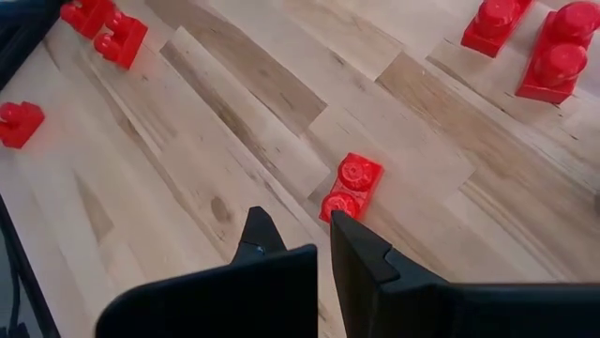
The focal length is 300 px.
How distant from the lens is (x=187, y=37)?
14.83 inches

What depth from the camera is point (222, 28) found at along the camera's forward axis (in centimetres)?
36.0

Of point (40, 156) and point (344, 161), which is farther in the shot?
point (40, 156)

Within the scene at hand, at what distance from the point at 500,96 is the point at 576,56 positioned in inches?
2.07

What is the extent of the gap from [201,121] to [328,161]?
159 mm

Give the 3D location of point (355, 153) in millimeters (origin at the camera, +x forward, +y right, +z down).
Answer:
(279, 45, -15)

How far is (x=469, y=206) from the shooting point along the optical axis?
0.792 feet

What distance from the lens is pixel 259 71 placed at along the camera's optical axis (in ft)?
1.084

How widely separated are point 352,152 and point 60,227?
38.7cm

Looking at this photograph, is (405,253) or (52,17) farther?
(52,17)

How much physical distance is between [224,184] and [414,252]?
19.5cm

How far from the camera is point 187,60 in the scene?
0.368 m

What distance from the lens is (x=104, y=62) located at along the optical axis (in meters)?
0.419

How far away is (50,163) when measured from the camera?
417 mm

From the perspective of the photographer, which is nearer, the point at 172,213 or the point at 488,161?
the point at 488,161

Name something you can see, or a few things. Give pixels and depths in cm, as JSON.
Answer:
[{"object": "red block", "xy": [352, 188], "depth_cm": 24.6}]

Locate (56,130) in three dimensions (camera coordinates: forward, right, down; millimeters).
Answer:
(426, -355, -56)

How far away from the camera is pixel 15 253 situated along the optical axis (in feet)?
1.318
